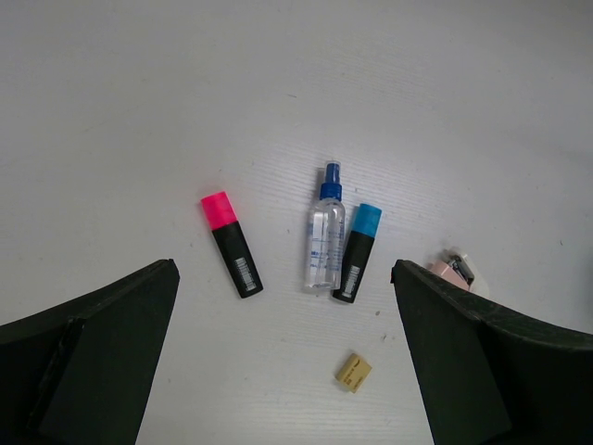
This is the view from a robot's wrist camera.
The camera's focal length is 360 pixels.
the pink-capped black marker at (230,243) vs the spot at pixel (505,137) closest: the pink-capped black marker at (230,243)
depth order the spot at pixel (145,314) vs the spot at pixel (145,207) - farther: the spot at pixel (145,207)
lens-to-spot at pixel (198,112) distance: 36.9 cm
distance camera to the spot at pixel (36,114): 33.3 cm
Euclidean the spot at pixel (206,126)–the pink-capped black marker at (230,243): 12.3 cm
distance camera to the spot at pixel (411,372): 39.5 cm
